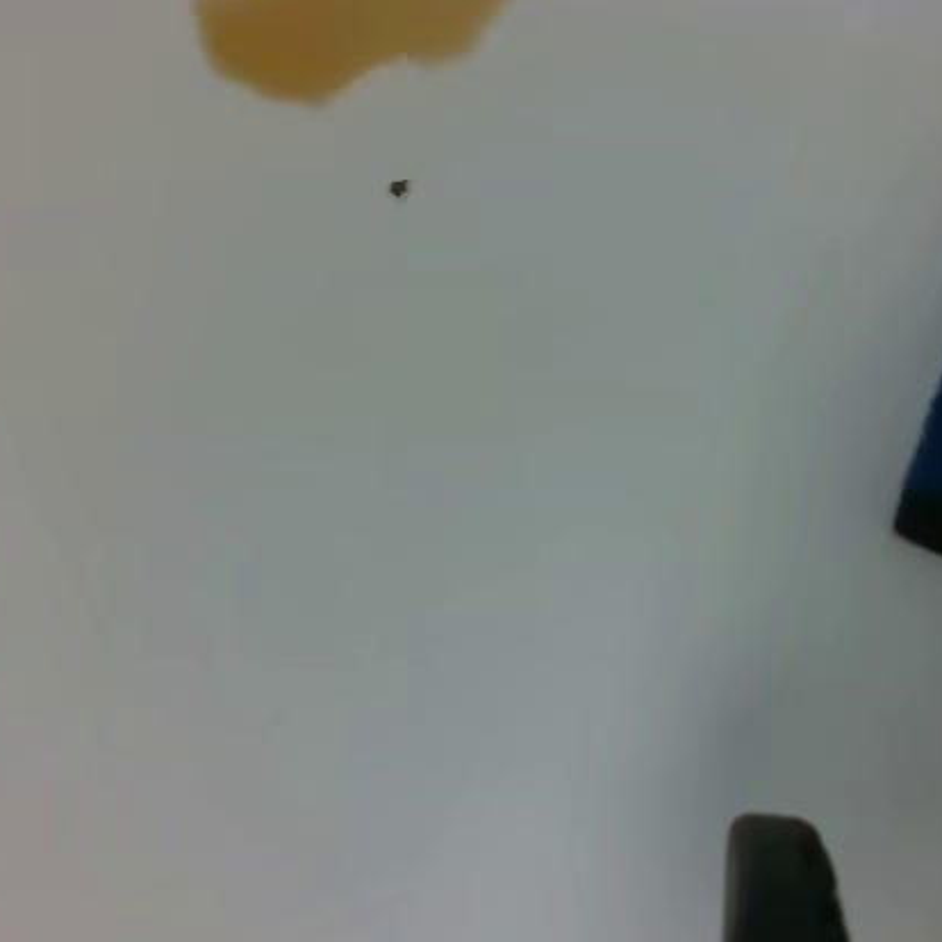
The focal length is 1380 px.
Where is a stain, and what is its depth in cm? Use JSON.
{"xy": [349, 30], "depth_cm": 31.1}
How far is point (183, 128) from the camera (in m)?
0.31
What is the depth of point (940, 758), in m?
0.28
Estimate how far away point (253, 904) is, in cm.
29.0
